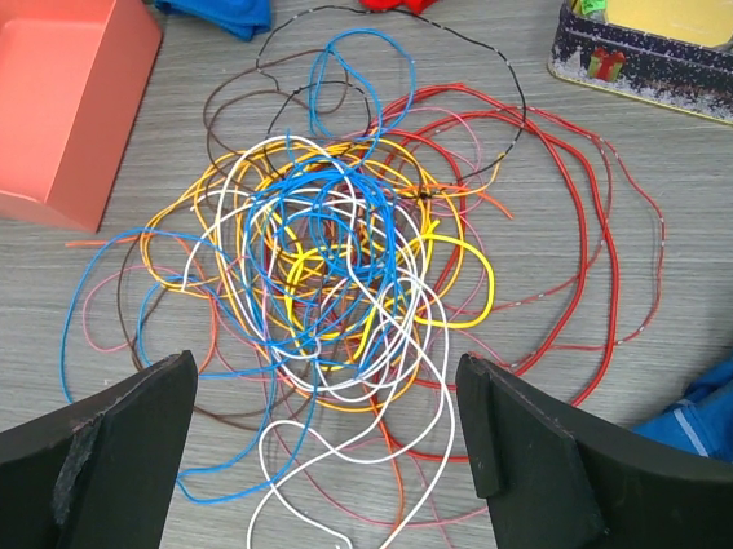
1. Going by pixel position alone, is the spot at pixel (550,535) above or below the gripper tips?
The spot at pixel (550,535) appears below the gripper tips in the frame.
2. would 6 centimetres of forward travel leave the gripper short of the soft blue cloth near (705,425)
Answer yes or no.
No.
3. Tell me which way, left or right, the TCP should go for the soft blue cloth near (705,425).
Right, judging by the image.
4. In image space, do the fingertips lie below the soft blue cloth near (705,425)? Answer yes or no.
No.
